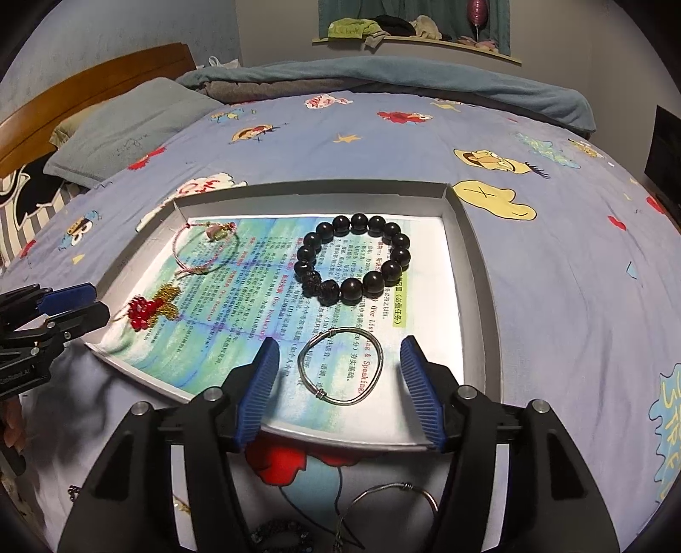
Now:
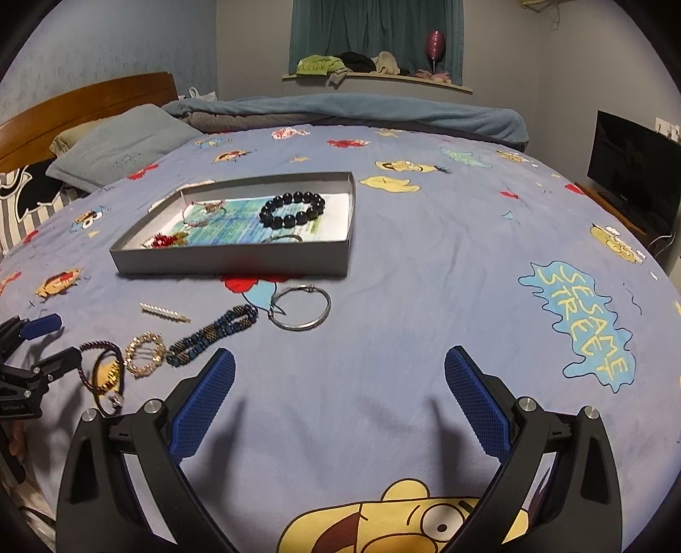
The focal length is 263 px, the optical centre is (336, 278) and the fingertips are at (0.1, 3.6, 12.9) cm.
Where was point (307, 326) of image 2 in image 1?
out of view
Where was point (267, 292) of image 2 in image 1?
[326, 493]
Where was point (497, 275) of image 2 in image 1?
[640, 413]
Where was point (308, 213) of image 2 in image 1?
[385, 274]
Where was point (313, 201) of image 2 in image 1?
[389, 241]
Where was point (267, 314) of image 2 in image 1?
[332, 543]
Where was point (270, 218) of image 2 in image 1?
[317, 282]
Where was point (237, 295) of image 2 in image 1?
[271, 490]
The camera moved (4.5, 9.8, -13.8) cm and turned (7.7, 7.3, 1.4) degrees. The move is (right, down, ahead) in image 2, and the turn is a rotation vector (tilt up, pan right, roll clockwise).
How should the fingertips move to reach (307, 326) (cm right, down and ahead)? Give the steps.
Same point in image 1: out of view, so can't triangulate
Depth by eye ≈ 18.2 cm
Right of the camera = (x - centre x) × depth / focal length = (307 - 336) × 18.2 / 263 = -2.0 cm
Down from the camera = (y - centre y) × depth / focal length = (326 - 278) × 18.2 / 263 = 3.3 cm
Offset = (right, down, depth) - fingertips = (-2.0, 3.3, 18.2) - (0.1, 3.6, 12.9) = (-2.1, -0.3, 5.3) cm
If I closed now, would that point be between the fingertips? no
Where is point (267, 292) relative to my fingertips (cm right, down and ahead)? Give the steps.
Same point in image 1: (326, 493)
Lens distortion: too large to triangulate
Depth by eye ≈ 21.4 cm
Right of the camera ≈ -5.8 cm
Down from the camera ≈ 1.2 cm
Offset = (right, down, depth) - fingertips = (-5.8, 1.2, 21.4) - (0.1, 3.6, 12.9) = (-5.9, -2.4, 8.5) cm
If I closed now, would that point be between the fingertips? no
